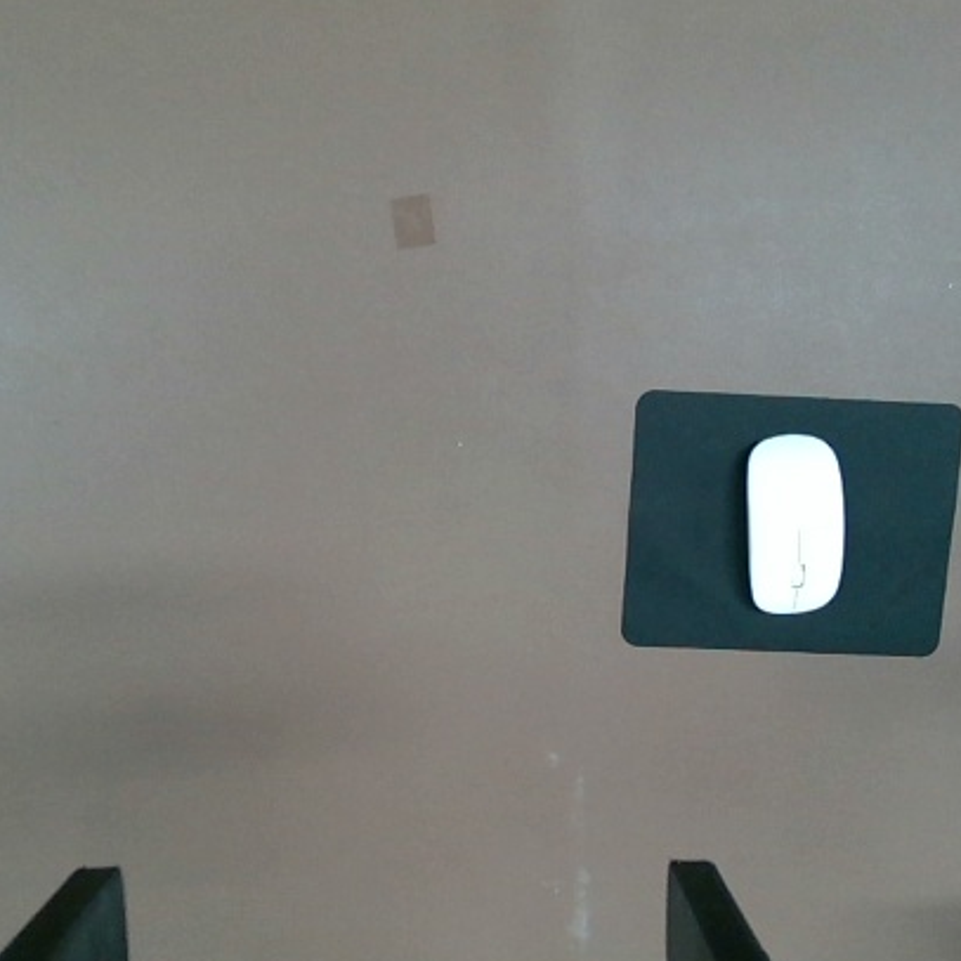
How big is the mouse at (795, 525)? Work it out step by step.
Physical size: about 11.0 cm
Edge pixels: (795, 435), (795, 612)
Apparent size = 612 - 435 = 177 px
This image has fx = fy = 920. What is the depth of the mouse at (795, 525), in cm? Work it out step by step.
Distance from the camera = focal length * physical size / apparent size = 920 * 11.0 / 177 = 57.2 cm
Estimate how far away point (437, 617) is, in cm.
58.4
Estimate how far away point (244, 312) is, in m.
0.557
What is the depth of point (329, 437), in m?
0.568
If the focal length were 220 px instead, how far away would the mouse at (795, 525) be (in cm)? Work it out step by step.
Distance from the camera = focal length * physical size / apparent size = 220 * 11.0 / 177 = 13.7 cm
